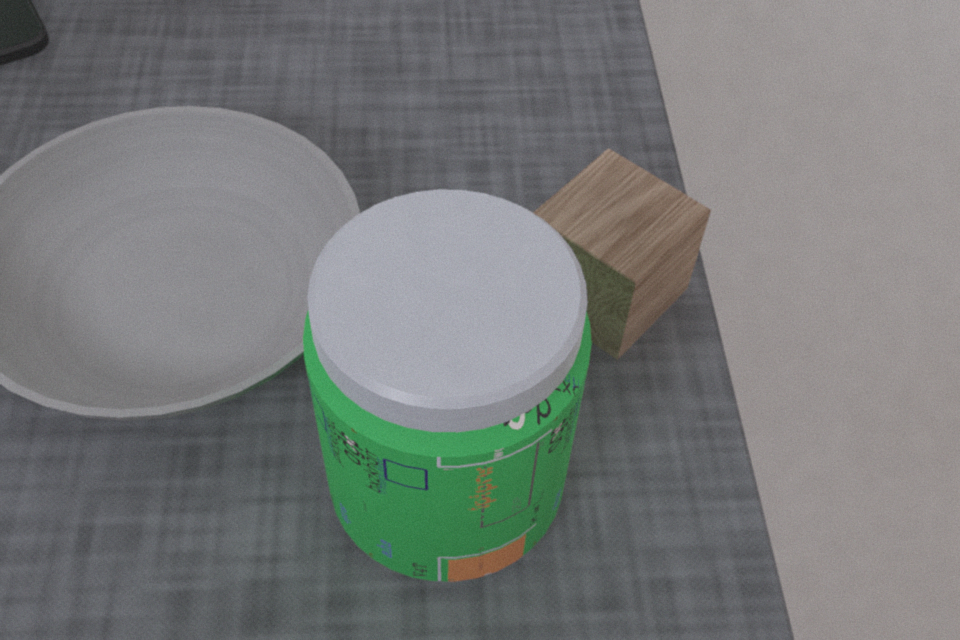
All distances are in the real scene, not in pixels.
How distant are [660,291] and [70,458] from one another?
217 mm

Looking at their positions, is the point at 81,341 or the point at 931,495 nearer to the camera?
the point at 81,341

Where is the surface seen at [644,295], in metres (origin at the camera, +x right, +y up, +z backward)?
(0.059, 0.009, -0.364)

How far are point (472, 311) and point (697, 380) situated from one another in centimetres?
14.6

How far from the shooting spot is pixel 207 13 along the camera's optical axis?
1.646 ft

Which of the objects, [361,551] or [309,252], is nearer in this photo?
[361,551]

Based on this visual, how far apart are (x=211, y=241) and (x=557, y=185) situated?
0.479 ft

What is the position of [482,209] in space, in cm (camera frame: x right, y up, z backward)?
(0.1, 3.1, -28.4)

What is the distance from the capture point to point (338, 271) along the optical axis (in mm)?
270

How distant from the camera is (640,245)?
14.07 inches

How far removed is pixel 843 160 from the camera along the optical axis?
1.362m

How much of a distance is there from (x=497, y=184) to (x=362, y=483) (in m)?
0.188

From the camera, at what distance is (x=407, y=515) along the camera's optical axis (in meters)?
0.290

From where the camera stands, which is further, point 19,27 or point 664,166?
point 19,27

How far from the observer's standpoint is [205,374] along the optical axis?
14.57 inches

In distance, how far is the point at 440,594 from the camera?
0.328 metres

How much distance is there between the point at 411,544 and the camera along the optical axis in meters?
0.305

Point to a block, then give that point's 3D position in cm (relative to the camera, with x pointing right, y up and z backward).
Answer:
[627,245], at (5.2, 2.6, -35.7)
